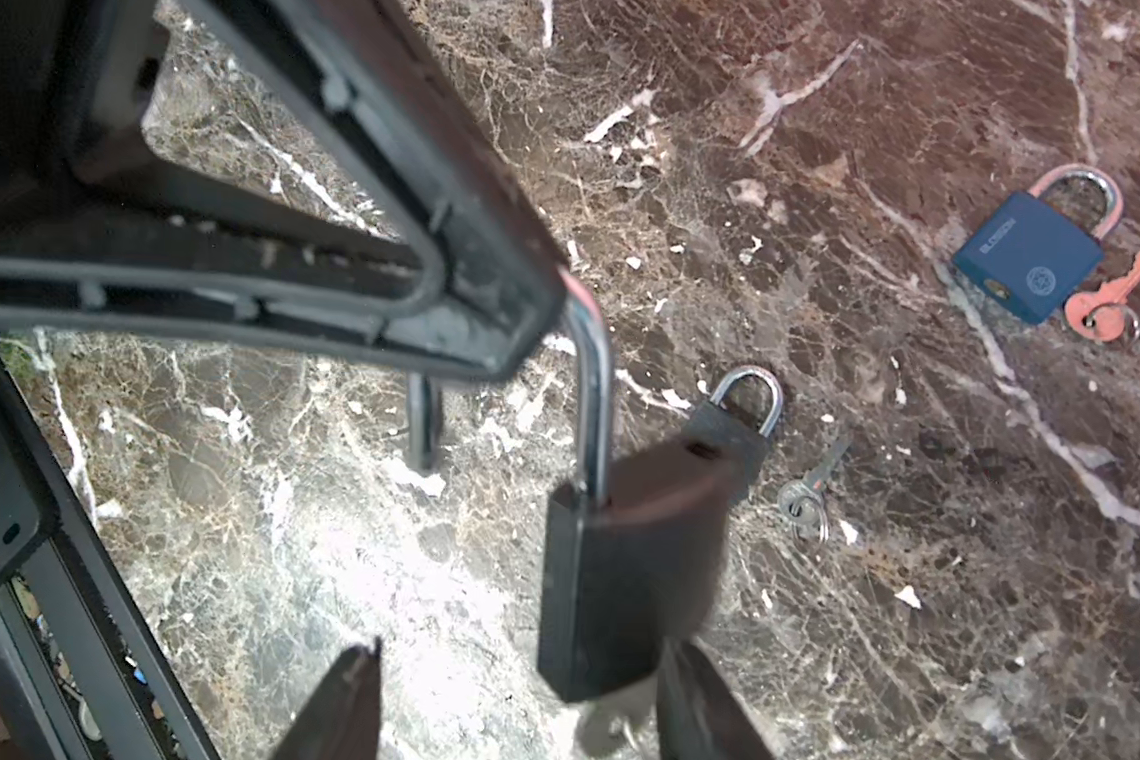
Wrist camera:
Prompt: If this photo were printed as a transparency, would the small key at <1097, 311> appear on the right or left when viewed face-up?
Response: Right

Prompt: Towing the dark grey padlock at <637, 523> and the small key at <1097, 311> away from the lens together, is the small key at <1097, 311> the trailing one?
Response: No

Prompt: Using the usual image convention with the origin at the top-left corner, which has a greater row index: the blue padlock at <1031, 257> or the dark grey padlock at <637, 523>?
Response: The dark grey padlock

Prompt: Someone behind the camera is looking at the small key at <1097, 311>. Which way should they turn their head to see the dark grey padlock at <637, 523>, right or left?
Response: Left

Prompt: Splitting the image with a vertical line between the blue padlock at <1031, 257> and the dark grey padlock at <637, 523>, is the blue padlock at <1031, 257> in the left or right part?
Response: Right

